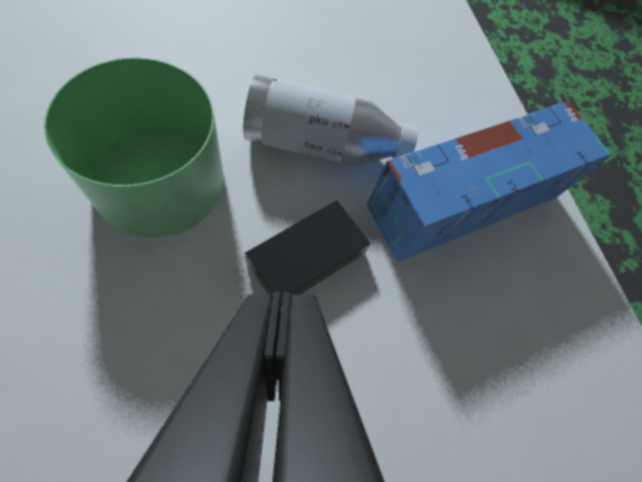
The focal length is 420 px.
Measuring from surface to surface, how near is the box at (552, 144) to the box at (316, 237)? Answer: 20 millimeters
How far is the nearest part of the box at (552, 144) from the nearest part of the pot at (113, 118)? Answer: 119 millimeters
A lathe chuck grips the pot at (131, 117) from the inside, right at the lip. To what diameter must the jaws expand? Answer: 101 millimeters
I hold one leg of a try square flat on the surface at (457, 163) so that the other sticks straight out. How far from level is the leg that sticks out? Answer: 90 degrees
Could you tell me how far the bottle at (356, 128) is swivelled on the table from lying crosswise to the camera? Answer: 11 degrees
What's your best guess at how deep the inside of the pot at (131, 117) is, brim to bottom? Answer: 73 millimeters
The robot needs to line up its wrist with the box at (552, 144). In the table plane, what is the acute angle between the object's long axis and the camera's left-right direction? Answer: 24 degrees
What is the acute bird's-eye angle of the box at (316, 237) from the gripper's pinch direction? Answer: 35 degrees
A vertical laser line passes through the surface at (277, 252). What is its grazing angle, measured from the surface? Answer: 90 degrees
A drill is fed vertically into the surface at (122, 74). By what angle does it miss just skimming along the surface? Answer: 0 degrees
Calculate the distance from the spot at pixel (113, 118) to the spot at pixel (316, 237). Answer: 185 millimeters
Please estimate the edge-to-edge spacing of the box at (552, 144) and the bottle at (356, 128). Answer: 14 millimeters
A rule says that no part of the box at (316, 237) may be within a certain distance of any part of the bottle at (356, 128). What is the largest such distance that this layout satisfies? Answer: 36 millimeters
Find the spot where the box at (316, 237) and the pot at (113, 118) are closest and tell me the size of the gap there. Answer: 49 millimeters
